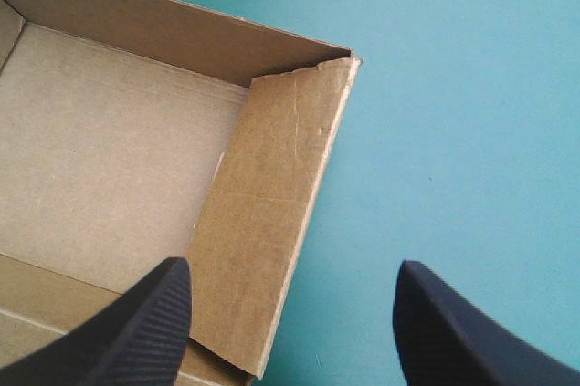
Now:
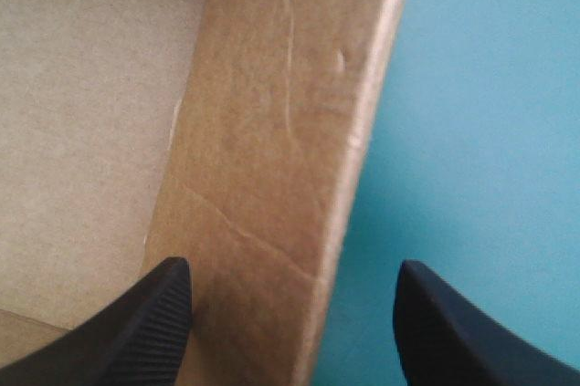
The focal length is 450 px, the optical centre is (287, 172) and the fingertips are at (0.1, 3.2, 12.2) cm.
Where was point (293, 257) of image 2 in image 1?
[298, 199]
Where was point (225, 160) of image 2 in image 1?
[258, 174]
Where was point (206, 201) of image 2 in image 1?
[245, 194]
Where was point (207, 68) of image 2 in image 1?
[245, 137]
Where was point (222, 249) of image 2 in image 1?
[257, 210]
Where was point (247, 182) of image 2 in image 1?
[272, 179]
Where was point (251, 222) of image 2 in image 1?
[275, 194]
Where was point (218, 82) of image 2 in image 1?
[253, 142]
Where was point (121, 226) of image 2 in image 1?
[171, 228]
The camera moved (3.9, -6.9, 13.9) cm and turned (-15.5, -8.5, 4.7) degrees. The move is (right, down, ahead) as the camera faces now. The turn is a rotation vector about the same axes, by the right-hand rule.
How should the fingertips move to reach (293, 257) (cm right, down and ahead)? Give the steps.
Same point in image 1: (298, 199)
Lens distortion: small
Corrected for the turn = (298, 199) rotated by (15.5, 8.5, -4.7) degrees = (364, 71)
Shift in y = 71 - 257 = -186 px
Pixels from centre = 71 - 172 = -101 px
Depth = (focal length * move down - pixels from centre * move ahead) / shift = (450 * (-6.9) - (-101) * 13.9) / (-186) = (-3105 - (-1403.9)) / (-186) = -1701.1 / (-186) = 9.1 cm
Right of the camera = (x - centre x) * depth / focal length = (293 - 287) * 9.1 / 450 = 0.1 cm
Down from the camera = (y - centre y) * depth / focal length = (257 - 172) * 9.1 / 450 = 1.7 cm
From the fingertips = (right, down, depth) - fingertips = (0.1, 1.7, 9.1) - (0.1, 3.2, 12.2) = (0.0, -1.5, -3.1) cm
Between the fingers? no
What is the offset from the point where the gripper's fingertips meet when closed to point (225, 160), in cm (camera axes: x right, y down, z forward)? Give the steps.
Same point in image 1: (258, 174)
Lens distortion: small
Corrected for the turn = (258, 174) rotated by (15.5, 8.5, -4.7) degrees = (320, 49)
Shift in y = 49 - 160 = -111 px
Pixels from centre = 49 - 172 = -123 px
Depth = (focal length * move down - pixels from centre * move ahead) / shift = (450 * (-6.9) - (-123) * 13.9) / (-111) = (-3105 - (-1709.7)) / (-111) = -1395.3 / (-111) = 12.6 cm
Right of the camera = (x - centre x) * depth / focal length = (225 - 287) * 12.6 / 450 = -1.7 cm
Down from the camera = (y - centre y) * depth / focal length = (160 - 172) * 12.6 / 450 = -0.3 cm
From the fingertips = (right, down, depth) - fingertips = (-1.7, -0.3, 12.6) - (0.1, 3.2, 12.2) = (-1.8, -3.5, 0.4) cm
Between the fingers? no
